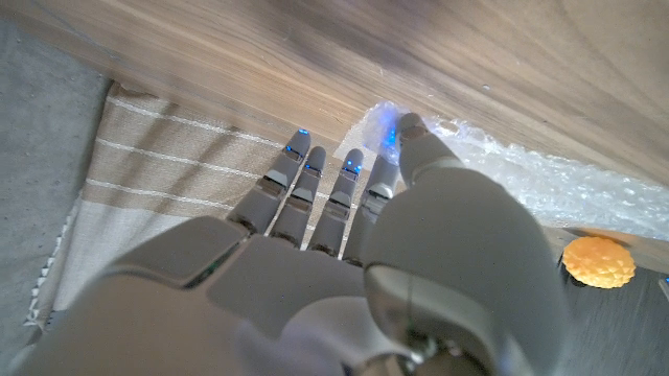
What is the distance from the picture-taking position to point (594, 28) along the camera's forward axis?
9.0 centimetres

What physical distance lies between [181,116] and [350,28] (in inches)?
28.75

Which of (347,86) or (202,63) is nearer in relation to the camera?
(347,86)

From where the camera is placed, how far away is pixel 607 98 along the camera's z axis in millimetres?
120

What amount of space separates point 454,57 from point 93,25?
0.40 metres

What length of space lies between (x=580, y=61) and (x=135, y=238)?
0.95 metres

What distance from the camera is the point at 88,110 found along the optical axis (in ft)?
2.04

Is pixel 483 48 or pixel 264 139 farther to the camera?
pixel 264 139

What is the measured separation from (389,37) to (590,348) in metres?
2.39

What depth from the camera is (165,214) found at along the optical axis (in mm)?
704

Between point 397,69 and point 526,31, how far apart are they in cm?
7.1

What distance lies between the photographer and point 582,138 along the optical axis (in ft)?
0.52

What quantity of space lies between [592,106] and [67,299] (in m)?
1.13

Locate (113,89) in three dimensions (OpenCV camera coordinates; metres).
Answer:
(-0.622, -0.273, 0.641)

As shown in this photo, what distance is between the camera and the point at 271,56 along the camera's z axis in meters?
0.20

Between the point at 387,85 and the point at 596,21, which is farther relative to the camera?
the point at 387,85

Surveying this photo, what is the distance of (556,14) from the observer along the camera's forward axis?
0.09 m

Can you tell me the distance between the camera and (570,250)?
0.45 m

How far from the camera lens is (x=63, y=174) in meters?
0.62

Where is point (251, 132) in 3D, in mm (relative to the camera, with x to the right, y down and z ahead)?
(-256, -173, 678)

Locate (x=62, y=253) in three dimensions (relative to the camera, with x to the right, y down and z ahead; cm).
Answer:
(-78.9, 15.0, 66.3)

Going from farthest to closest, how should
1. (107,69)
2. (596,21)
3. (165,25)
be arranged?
(107,69) → (165,25) → (596,21)

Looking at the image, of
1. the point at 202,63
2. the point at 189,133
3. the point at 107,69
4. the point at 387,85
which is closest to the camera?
the point at 387,85
